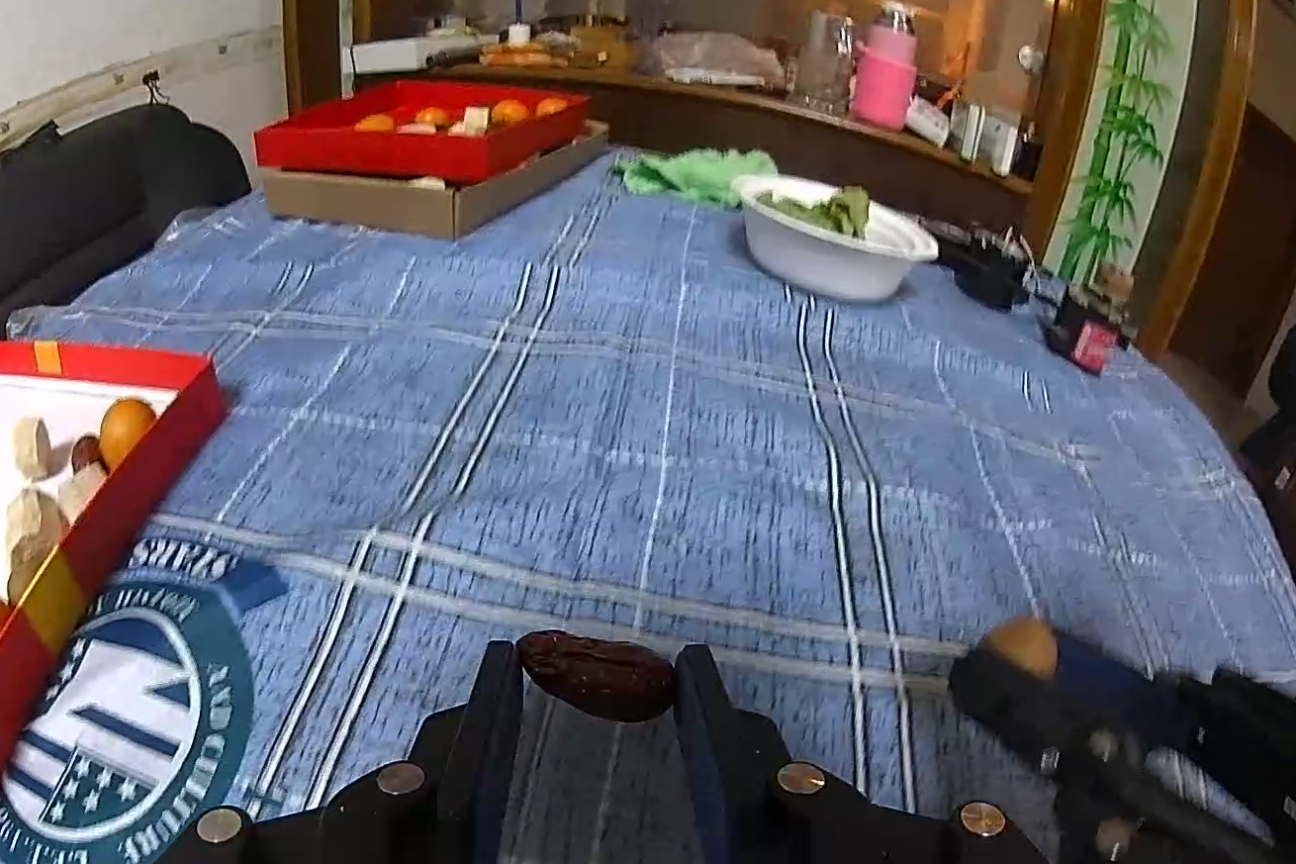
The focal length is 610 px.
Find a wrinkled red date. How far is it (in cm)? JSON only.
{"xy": [606, 679], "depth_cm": 11.4}
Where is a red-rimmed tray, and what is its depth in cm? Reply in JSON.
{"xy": [321, 139], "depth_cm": 39.1}
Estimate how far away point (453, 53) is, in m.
0.813
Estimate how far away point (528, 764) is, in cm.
14.5
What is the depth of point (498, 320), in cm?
30.4
